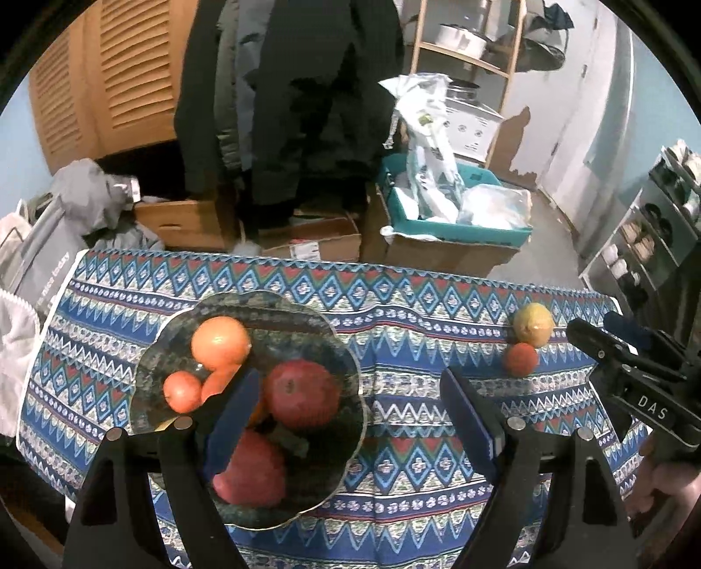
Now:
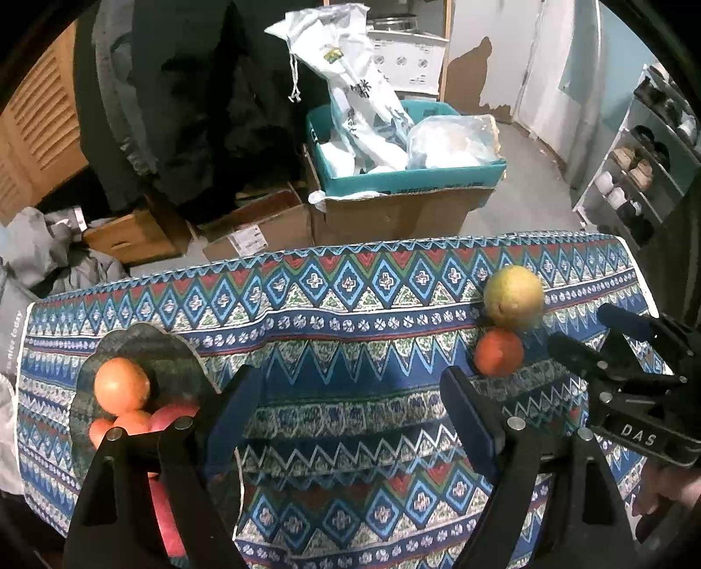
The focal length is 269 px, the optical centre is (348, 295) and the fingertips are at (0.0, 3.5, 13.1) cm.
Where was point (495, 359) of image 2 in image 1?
[518, 365]
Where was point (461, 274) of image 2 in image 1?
[498, 305]
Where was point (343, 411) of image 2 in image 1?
[426, 381]
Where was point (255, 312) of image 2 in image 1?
[359, 305]
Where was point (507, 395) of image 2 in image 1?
[524, 393]
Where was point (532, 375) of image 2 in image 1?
[540, 383]
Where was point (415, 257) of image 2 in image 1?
[471, 288]
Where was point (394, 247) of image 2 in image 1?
[458, 279]
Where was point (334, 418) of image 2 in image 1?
[420, 384]
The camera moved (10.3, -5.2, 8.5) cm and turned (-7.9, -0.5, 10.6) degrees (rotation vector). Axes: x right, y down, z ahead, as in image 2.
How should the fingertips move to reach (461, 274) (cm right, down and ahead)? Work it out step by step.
In image 1: (498, 305)
Lens distortion: too large to triangulate
Estimated depth ≈ 26.6 cm
Right of the camera ≈ 11.9 cm
Down from the camera ≈ -2.2 cm
Offset = (right, down, depth) - fingertips = (11.9, -2.2, 26.6) - (0.0, 3.5, 13.1) = (11.9, -5.7, 13.5) cm
Between the fingers? no
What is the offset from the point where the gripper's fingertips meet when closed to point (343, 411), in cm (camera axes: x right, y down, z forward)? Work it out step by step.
In image 1: (426, 381)
Lens distortion: too large to triangulate
Estimated depth ≈ 19.7 cm
Right of the camera ≈ -0.4 cm
Down from the camera ≈ 9.1 cm
Offset = (right, down, depth) - fingertips = (-0.4, 9.1, 19.7) - (0.0, 3.5, 13.1) = (-0.4, 5.6, 6.6) cm
Between the fingers? no
